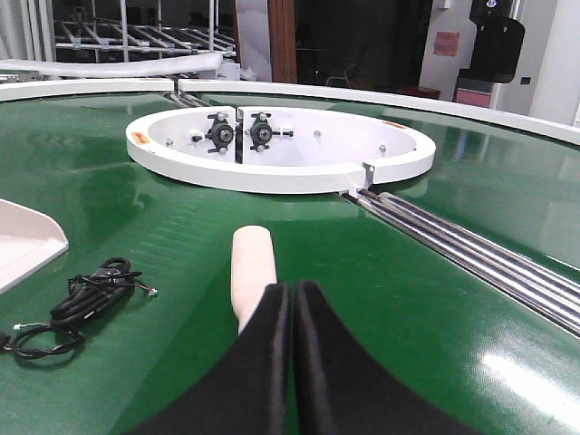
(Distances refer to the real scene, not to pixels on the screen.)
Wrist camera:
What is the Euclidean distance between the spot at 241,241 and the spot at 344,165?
~14.2 inches

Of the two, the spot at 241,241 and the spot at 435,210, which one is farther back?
The spot at 435,210

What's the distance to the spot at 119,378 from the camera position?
~13.2 inches

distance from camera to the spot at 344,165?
~29.5 inches

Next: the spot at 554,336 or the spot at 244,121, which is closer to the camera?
The spot at 554,336

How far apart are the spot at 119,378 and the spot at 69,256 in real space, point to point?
~8.2 inches

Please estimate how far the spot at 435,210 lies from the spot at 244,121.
~25.0 inches

